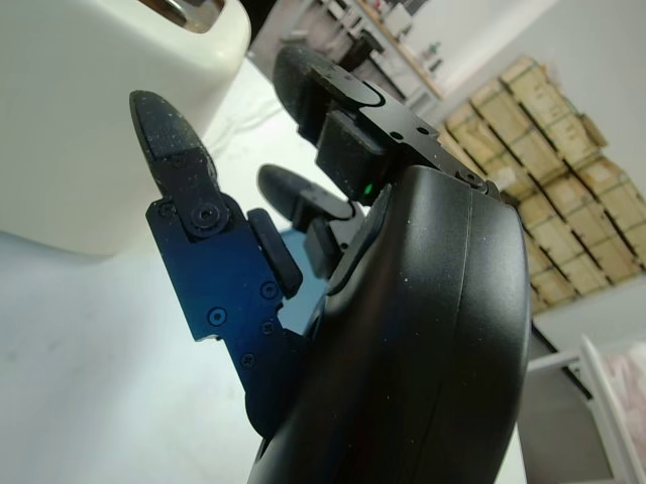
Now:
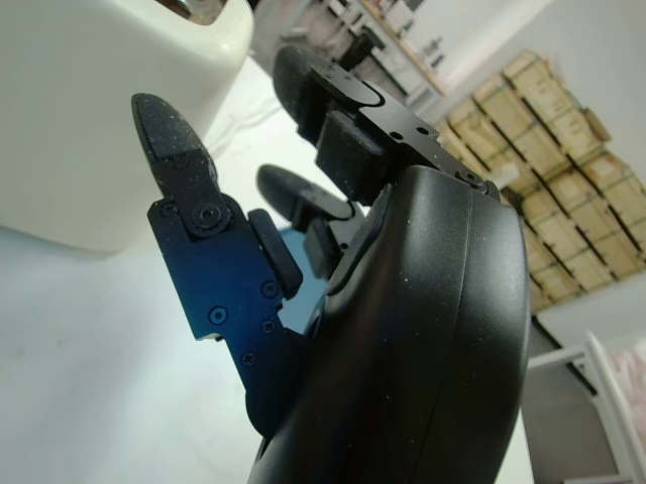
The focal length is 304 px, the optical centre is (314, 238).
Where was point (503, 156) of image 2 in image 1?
[500, 161]
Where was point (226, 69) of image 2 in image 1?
[222, 75]
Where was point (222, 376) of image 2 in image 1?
[216, 380]
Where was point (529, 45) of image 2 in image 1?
[527, 51]
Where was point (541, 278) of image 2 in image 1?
[537, 282]
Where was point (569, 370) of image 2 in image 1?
[565, 374]
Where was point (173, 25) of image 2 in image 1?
[167, 33]
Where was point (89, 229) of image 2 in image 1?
[83, 232]
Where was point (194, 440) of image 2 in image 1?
[186, 444]
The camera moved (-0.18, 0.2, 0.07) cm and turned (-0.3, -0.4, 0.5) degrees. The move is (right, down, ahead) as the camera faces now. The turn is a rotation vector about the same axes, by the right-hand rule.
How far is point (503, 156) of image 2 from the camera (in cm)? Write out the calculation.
In image 1: (500, 161)
Lens distortion: small
Corrected for the turn = (500, 161) rotated by (0.3, 0.4, -0.5) degrees = (502, 157)
Shift in x = 502 − 503 = -1 px, too small to triangulate
Depth by eye ≈ 199.7 cm
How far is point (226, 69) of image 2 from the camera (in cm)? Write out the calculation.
In image 1: (222, 75)
Lens distortion: small
Corrected for the turn = (222, 75) rotated by (0.3, 0.4, -0.5) degrees = (223, 74)
Shift in y = 74 − 69 = 5 px, too small to triangulate
Depth by eye ≈ 12.3 cm
